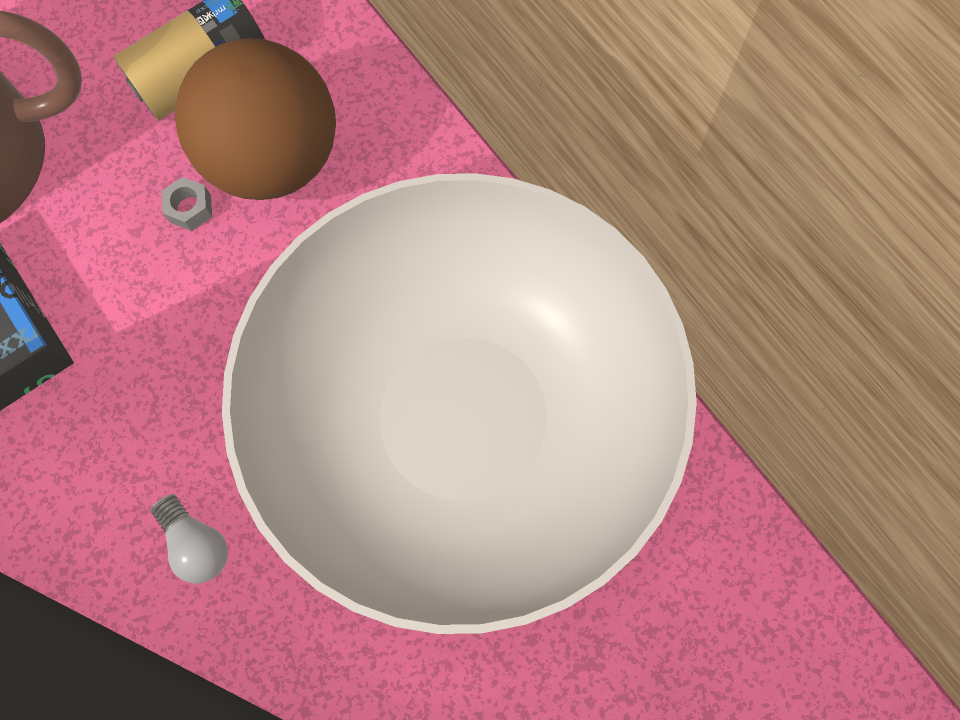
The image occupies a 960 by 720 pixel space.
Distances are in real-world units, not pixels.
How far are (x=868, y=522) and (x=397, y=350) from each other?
1.431ft

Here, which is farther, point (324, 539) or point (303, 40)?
point (303, 40)

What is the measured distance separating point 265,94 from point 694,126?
0.273 m

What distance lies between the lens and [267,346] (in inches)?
14.57

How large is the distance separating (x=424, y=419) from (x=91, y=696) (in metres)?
0.168

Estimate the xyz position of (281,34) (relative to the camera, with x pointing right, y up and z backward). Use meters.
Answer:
(-0.095, 0.156, -0.452)

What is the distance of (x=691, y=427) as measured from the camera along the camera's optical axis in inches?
13.37

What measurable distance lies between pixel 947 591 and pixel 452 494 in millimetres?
424

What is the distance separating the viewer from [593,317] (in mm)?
389

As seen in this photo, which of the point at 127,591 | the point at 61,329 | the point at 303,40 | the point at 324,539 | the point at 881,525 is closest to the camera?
the point at 324,539

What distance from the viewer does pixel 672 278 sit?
711mm

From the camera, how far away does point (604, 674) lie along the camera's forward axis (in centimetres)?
36.8

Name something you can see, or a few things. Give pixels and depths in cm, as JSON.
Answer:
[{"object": "bulb", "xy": [190, 542], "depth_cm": 36.4}, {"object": "bowl", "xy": [459, 403], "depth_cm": 39.5}]

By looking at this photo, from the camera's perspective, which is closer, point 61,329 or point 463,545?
point 463,545

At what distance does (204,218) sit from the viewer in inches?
16.63

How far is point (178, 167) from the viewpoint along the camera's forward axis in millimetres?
433

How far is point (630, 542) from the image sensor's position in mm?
334

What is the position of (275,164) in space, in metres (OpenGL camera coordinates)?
(-0.083, 0.079, -0.381)
